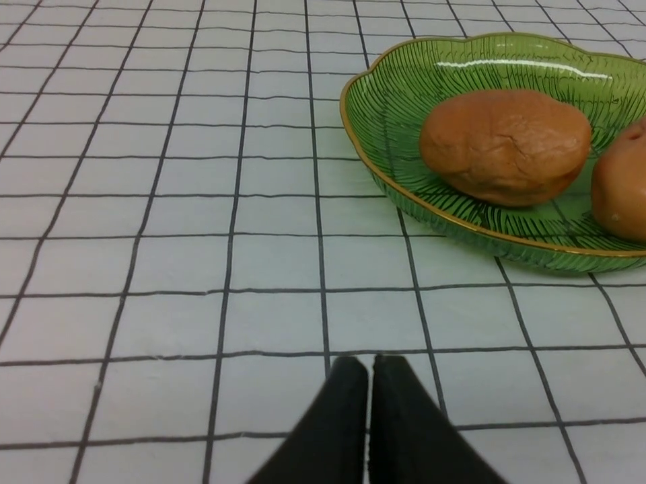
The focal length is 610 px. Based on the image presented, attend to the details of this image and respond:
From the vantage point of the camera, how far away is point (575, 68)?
0.436 metres

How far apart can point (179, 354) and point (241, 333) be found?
0.095 feet

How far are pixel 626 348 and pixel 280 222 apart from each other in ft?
0.622

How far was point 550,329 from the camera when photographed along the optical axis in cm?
28.8

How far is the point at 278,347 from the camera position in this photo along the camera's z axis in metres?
0.277

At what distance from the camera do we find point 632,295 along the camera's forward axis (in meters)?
0.306

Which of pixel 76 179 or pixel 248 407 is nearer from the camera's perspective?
pixel 248 407

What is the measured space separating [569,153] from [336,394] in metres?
0.257

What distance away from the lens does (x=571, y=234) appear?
34.0 cm

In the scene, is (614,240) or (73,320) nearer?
(73,320)

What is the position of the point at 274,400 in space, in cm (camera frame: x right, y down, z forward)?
(-2.0, 6.7, 25.5)

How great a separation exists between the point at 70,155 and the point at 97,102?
2.72 inches

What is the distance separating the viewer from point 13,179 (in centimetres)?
36.9

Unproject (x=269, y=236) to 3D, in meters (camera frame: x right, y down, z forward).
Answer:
(-0.029, -0.003, 0.335)

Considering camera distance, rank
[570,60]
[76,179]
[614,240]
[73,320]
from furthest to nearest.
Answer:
[570,60] → [76,179] → [614,240] → [73,320]

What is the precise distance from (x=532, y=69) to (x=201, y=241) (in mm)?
276

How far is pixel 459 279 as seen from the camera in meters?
0.312

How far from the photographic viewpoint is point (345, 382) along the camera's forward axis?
0.331 feet

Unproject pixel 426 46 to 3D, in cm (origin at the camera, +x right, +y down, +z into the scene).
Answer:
(7.5, -14.2, 43.9)

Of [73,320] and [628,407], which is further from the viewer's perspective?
[73,320]

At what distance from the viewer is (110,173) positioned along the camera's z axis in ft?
1.236

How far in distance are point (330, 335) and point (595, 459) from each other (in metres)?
0.123

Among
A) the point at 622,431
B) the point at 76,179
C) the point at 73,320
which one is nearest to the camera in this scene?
the point at 622,431
